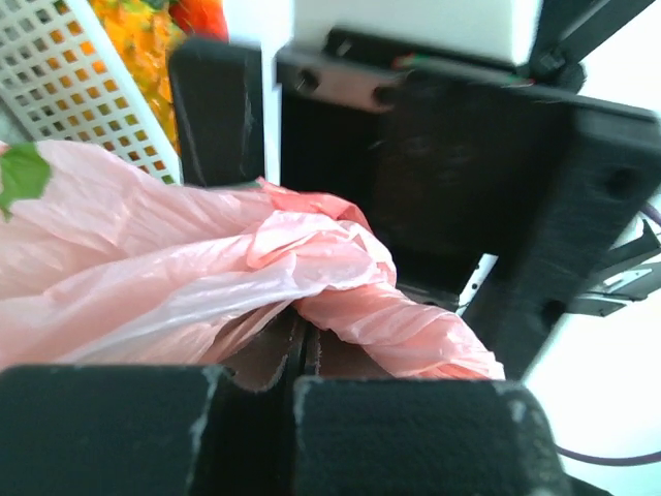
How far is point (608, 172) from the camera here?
0.258 ft

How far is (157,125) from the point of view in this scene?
0.234 m

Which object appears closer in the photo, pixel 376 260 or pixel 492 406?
pixel 492 406

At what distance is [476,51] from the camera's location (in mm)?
95

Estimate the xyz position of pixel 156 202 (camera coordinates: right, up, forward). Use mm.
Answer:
(-45, 13, 104)

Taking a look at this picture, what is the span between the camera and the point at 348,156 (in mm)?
119

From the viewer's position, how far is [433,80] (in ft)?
0.293

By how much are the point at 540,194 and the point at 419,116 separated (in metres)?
0.033

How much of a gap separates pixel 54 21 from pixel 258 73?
19.0cm

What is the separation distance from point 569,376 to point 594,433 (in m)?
0.210

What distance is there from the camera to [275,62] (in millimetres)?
103

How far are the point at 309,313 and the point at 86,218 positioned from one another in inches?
2.46

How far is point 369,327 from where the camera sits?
92 millimetres

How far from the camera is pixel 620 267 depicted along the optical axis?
0.365 meters

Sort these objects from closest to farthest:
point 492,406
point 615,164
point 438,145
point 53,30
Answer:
point 492,406, point 615,164, point 438,145, point 53,30

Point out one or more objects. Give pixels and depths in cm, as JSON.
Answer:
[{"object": "bag", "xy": [394, 310], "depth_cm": 9.2}]

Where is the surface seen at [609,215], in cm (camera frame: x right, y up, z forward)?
(5.8, 0.7, 8.3)

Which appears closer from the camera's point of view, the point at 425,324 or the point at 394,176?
the point at 425,324
